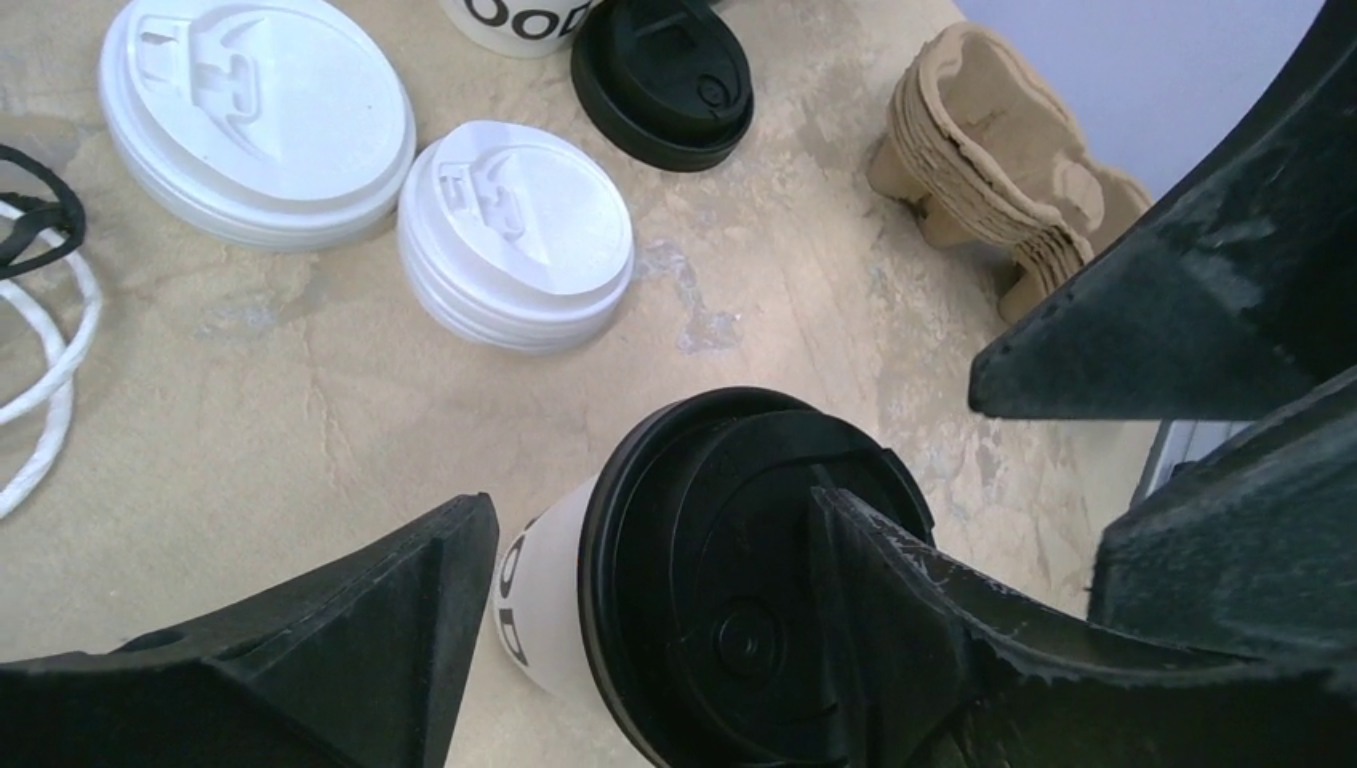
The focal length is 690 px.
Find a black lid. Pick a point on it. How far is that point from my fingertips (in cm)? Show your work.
Where the fingertips would meet: pixel (652, 507), depth ≈ 14.8 cm
Black lid: pixel (656, 60), depth ≈ 30.3 cm
Ahead = object depth - fingertip depth = 30.3 - 14.8 = 15.5 cm
Right of the fingertips ≈ -0.6 cm
Down from the fingertips ≈ -17.1 cm
Total distance = √(ahead² + right² + down²) = √(15.5² + (-0.6)² + (-17.1)²) = 23.1 cm
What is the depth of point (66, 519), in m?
0.188
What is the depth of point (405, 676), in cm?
10.3
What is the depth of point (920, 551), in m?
0.107
